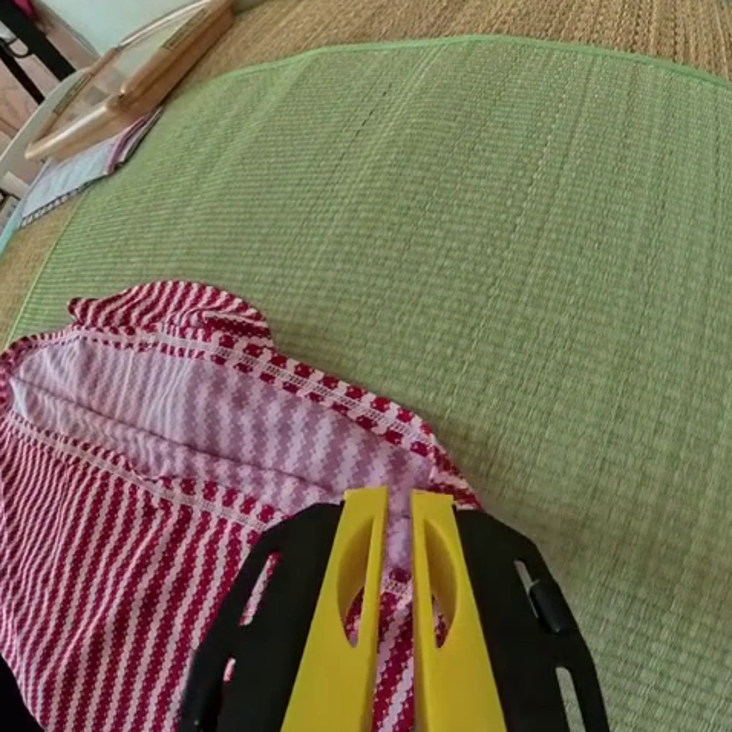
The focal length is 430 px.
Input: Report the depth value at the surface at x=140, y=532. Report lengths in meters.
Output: 0.290
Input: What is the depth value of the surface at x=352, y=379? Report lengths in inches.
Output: 11.2
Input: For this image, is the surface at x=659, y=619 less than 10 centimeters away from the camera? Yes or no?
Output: no
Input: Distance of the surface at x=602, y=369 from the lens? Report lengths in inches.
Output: 9.0
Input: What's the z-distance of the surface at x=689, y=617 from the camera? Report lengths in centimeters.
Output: 15.3
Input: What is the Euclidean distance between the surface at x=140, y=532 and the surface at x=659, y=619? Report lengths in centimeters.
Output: 35.6
